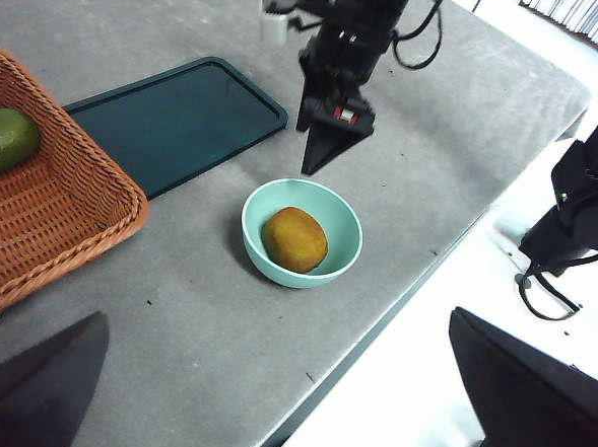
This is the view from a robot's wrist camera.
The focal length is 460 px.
How far is the golden oval fruit displaced sideways from the gripper fingers?
Answer:
1.2 cm right
